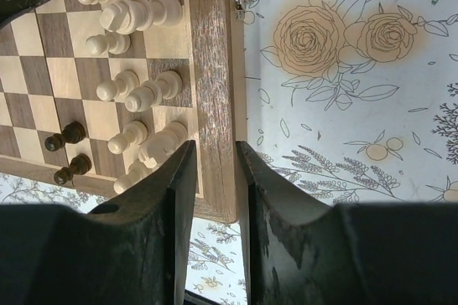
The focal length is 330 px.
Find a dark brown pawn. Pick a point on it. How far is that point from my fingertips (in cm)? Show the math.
Where the fingertips would meet: pixel (213, 150), depth ≈ 14.9 cm
Dark brown pawn: pixel (73, 133), depth ≈ 24.3 cm
Ahead = object depth - fingertip depth = 24.3 - 14.9 = 9.4 cm
Right of the fingertips ≈ -10.5 cm
Down from the fingertips ≈ 0.0 cm
Total distance = sqrt(ahead^2 + right^2 + down^2) = sqrt(9.4^2 + (-10.5)^2 + 0.0^2) = 14.1 cm
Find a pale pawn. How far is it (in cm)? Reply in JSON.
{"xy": [111, 89], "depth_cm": 19.5}
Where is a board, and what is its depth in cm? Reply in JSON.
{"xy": [43, 89], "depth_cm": 25.1}
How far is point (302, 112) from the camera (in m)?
0.204
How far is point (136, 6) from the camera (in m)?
0.151
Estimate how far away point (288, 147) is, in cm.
21.5
